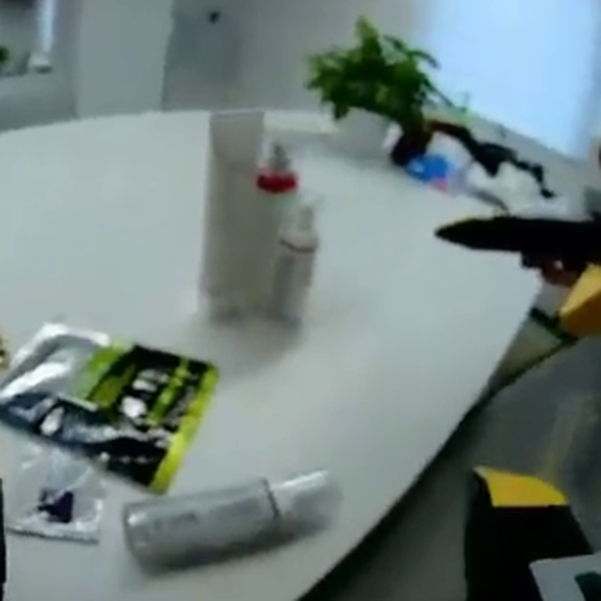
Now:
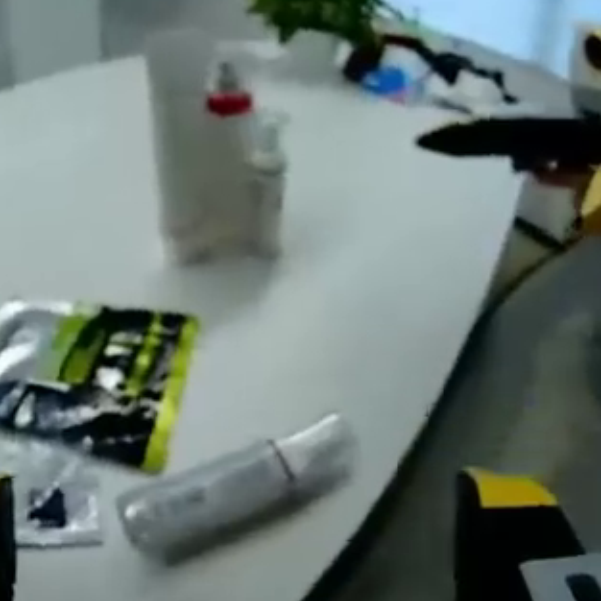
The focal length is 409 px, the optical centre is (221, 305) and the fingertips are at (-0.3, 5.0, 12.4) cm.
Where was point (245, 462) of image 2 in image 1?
[240, 496]
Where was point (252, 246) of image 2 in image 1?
[277, 313]
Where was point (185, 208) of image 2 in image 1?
[222, 269]
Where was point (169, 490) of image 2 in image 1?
[170, 509]
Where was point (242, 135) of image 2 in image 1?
[283, 212]
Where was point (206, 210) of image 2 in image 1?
[241, 274]
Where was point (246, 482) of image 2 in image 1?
[238, 513]
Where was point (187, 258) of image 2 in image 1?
[218, 313]
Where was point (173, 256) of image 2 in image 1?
[206, 310]
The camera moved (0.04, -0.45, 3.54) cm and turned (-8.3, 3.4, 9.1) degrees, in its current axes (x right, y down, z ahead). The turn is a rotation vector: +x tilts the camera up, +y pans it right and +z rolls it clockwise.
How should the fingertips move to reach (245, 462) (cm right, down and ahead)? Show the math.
Same point in image 1: (240, 496)
Lens distortion: too large to triangulate
Depth by eye ≈ 18.5 cm
Right of the camera ≈ 1.2 cm
Down from the camera ≈ 7.5 cm
Offset = (right, down, depth) - fingertips = (1.2, 7.5, 18.5) - (-0.3, 5.0, 12.4) = (1.5, 2.5, 6.1) cm
Between the fingers? no
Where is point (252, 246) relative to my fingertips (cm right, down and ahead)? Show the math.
Same point in image 1: (277, 313)
Lens distortion: small
Without the rotation = (277, 313) rotated by (8.3, -3.4, -9.1) degrees = (249, 247)
Disparity in x = 249 - 252 = -3 px, too small to triangulate
Depth by eye ≈ 34.0 cm
Right of the camera = (x - centre x) · depth / focal length = (252 - 221) · 34.0 / 409 = 2.6 cm
Down from the camera = (y - centre y) · depth / focal length = (246 - 305) · 34.0 / 409 = -4.9 cm
Offset = (right, down, depth) - fingertips = (2.6, -4.9, 34.0) - (-0.3, 5.0, 12.4) = (2.9, -9.9, 21.6) cm
Between the fingers? no
